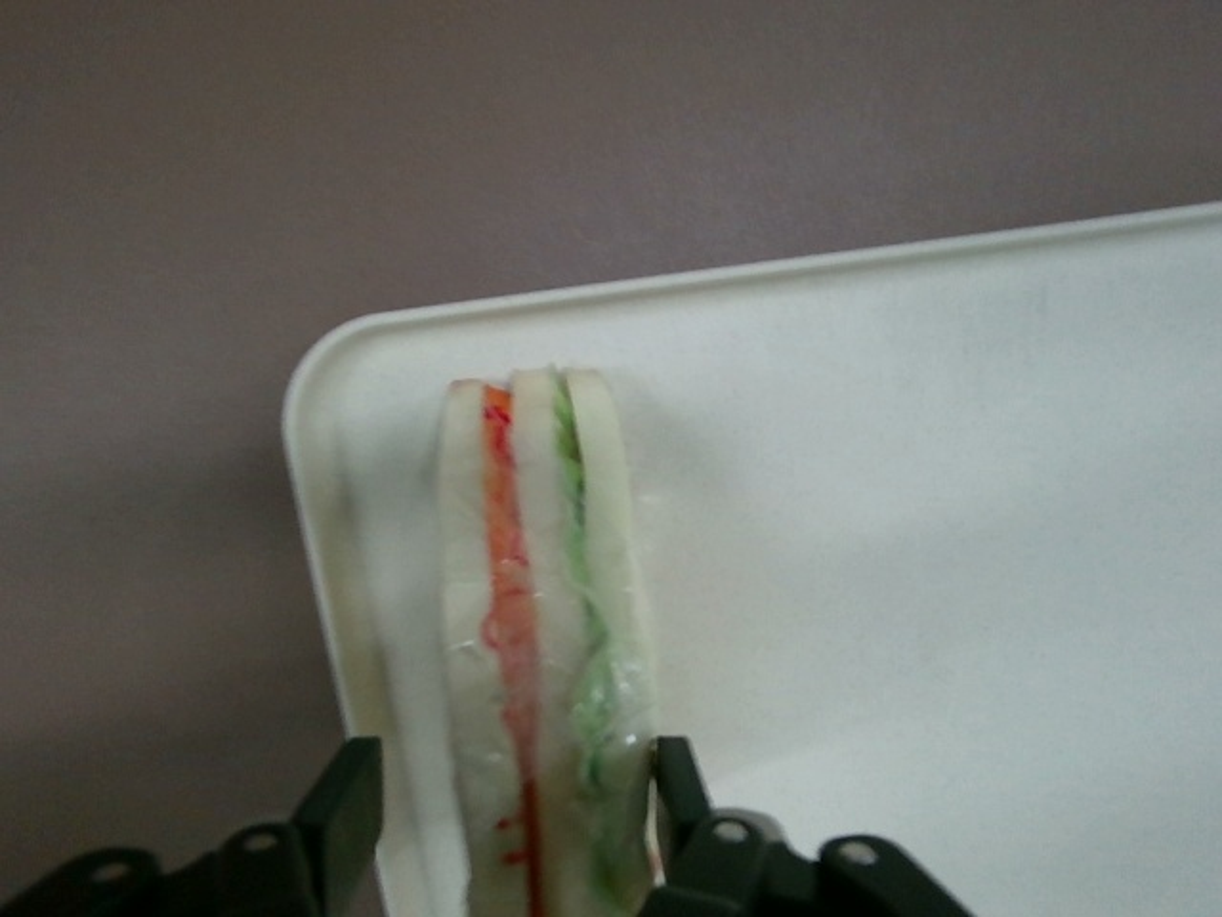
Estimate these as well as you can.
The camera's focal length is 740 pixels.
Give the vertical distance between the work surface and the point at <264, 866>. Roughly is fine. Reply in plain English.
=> Relative to the work surface, the height of the point at <264, 866> is 14cm.
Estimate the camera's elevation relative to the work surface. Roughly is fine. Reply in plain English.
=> The lens's height over the work surface is 24cm.
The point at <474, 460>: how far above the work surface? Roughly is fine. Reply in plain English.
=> Relative to the work surface, the height of the point at <474, 460> is 8cm.
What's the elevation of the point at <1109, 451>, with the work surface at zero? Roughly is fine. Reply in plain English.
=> Relative to the work surface, the height of the point at <1109, 451> is 0cm.
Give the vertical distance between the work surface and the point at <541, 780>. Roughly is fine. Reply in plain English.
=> Measured up from the work surface, the point at <541, 780> is at 10cm.
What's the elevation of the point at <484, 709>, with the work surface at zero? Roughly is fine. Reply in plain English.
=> Measured up from the work surface, the point at <484, 709> is at 9cm.
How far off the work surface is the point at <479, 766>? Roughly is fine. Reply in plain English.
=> The point at <479, 766> is 10cm above the work surface.
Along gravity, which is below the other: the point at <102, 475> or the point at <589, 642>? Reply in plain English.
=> The one that's lower is the point at <102, 475>.
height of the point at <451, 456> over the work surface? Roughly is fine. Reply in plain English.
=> The point at <451, 456> is 8cm above the work surface.
